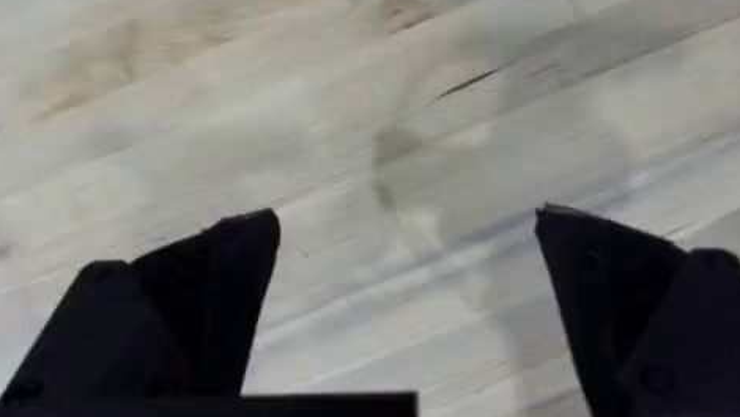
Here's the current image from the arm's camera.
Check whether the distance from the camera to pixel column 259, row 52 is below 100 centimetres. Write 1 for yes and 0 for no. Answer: 1
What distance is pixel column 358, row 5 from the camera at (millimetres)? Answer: Somewhere near 447 millimetres.
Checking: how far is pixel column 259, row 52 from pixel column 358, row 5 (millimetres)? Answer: 87 millimetres or so.
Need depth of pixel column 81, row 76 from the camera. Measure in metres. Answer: 0.472 metres, roughly.
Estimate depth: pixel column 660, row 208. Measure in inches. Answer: Roughly 17.6 inches.
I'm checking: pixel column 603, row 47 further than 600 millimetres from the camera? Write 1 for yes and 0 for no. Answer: 0
